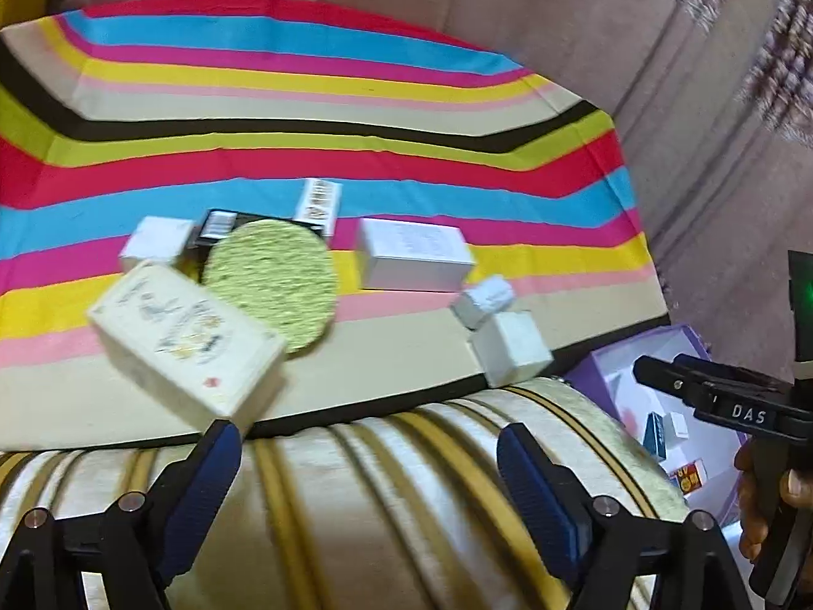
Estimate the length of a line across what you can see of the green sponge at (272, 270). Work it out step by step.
True size: about 7.8 cm
Edge pixels: (228, 234), (333, 319)
Size in the image = sqrt((333 - 228)^2 + (319 - 234)^2) = 135 px
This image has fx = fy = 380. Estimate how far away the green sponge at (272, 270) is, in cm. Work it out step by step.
Distance = focal length * true size / size in the image = 380 * 7.8 / 135 = 22.0 cm
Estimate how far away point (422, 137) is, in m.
0.497
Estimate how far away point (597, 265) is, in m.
0.415
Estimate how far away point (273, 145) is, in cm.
37.6
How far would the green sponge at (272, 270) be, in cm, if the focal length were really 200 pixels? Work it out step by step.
Distance = focal length * true size / size in the image = 200 * 7.8 / 135 = 11.6 cm
